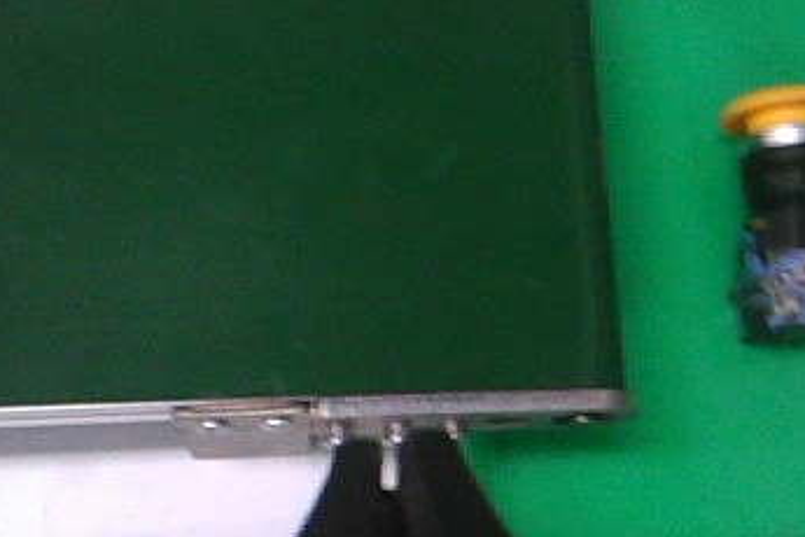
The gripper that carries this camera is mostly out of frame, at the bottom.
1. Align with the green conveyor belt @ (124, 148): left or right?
left
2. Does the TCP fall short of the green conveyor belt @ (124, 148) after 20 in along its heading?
Nope.
